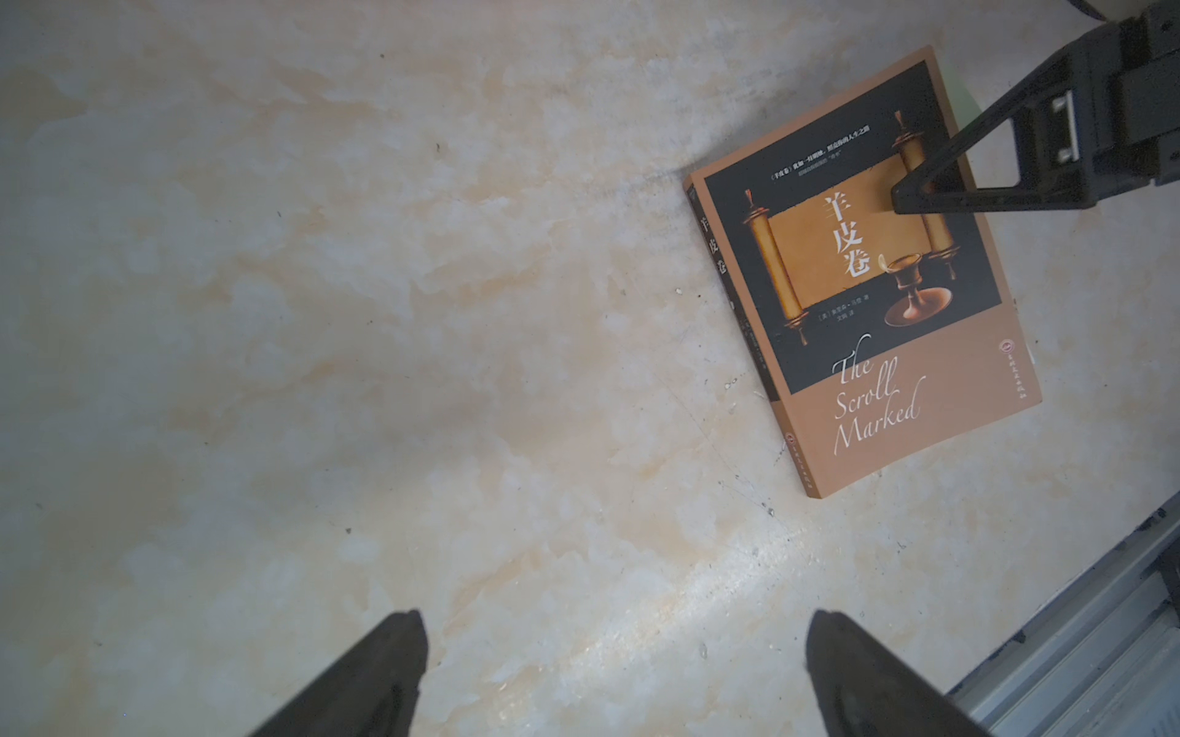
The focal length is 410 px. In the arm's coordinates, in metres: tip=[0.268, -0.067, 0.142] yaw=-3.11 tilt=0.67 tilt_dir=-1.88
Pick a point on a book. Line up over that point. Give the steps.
Book: pixel (874, 308)
Going straight down, the gripper lands at: (533, 516)
Gap right in the image ≈ 0.202 m
Gap up in the image ≈ 0.109 m
Image right, in the arm's axes = (cos(yaw), sin(yaw)) = (cos(-3.11), sin(-3.11)) = (-1.000, -0.032)
Image up, in the arm's axes = (-sin(yaw), cos(yaw)) = (0.032, -1.000)
Move = gap right × image right + gap up × image up = 0.202 × (-1.000, -0.032) + 0.109 × (0.032, -1.000) = (-0.199, -0.115) m
New position = tip + move = (0.268, -0.067) + (-0.199, -0.115) = (0.069, -0.182) m
Distance to move = √((-0.199)² + (-0.115)²) = 0.230 m
Lined up before the move (within 0.02 m)? 0.230 ≥ 0.02, so no
